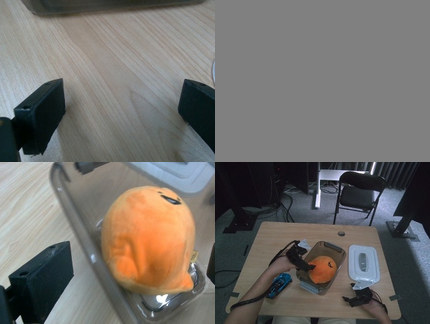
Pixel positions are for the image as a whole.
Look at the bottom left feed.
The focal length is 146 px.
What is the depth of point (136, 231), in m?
0.15
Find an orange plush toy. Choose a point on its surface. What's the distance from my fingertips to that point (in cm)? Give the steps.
Where the fingertips would meet: at (138, 252), depth: about 11.4 cm
Orange plush toy: at (148, 235), depth: about 14.7 cm
Forward = object depth - fingertip depth = 14.7 - 11.4 = 3.3 cm
Right of the fingertips: about 1.3 cm
Down from the fingertips: about -1.5 cm
Straight-line distance = sqrt(forward^2 + right^2 + down^2) = sqrt(3.3^2 + 1.3^2 + (-1.5)^2) = 3.9 cm
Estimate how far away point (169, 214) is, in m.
0.15
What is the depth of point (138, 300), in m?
0.23
